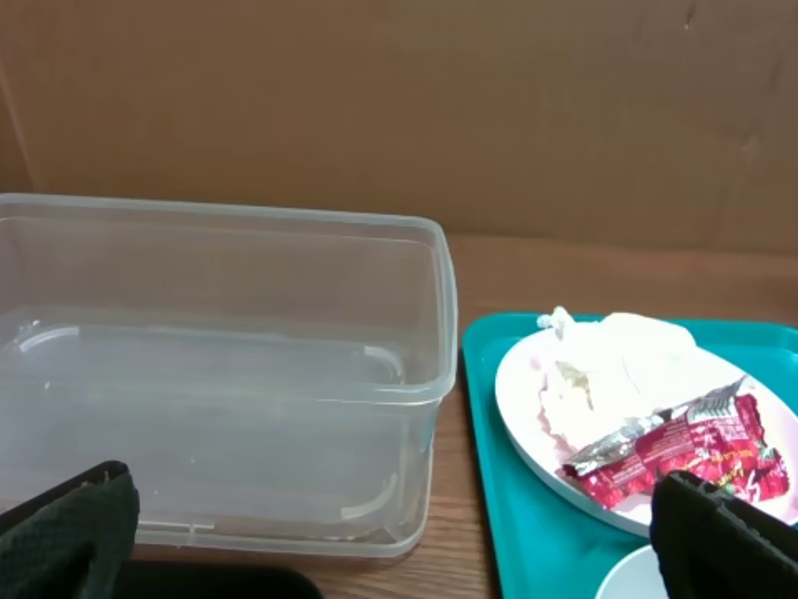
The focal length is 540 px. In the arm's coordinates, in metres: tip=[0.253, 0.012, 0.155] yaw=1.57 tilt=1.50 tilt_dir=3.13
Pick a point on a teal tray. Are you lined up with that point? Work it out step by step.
Teal tray: pixel (559, 549)
Where the gripper would land if lowered vertically: below the picture
Offset right in the picture ≈ 0.093 m
Offset up in the picture ≈ 0.106 m
Picture right, in the arm's axes = (cos(yaw), sin(yaw)) = (cos(1.57), sin(1.57)) = (0.001, 1.000)
Picture up, in the arm's axes = (-sin(yaw), cos(yaw)) = (-1.000, 0.001)
Move = offset right · picture right + offset up · picture up = 0.093 · (0.001, 1.000) + 0.106 · (-1.000, 0.001) = (-0.106, 0.093) m
Goal = tip + move = (0.253, 0.012) + (-0.106, 0.093) = (0.147, 0.105) m
Length of the move = √((-0.106)² + 0.093²) = 0.141 m
Lined up (within 0.02 m)? 0.141 ≥ 0.02, so no
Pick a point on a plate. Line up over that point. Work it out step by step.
Plate: pixel (715, 373)
Where the gripper would land if lowered vertically: below the picture
Offset right in the picture ≈ 0.231 m
Offset up in the picture ≈ 0.231 m
Picture right, in the arm's axes = (cos(yaw), sin(yaw)) = (cos(1.57), sin(1.57)) = (0.001, 1.000)
Picture up, in the arm's axes = (-sin(yaw), cos(yaw)) = (-1.000, 0.001)
Move = offset right · picture right + offset up · picture up = 0.231 · (0.001, 1.000) + 0.231 · (-1.000, 0.001) = (-0.231, 0.231) m
Goal = tip + move = (0.253, 0.012) + (-0.231, 0.231) = (0.022, 0.243) m
Length of the move = √((-0.231)² + 0.231²) = 0.327 m
Already lined up (within 0.02 m)? 0.327 ≥ 0.02, so no
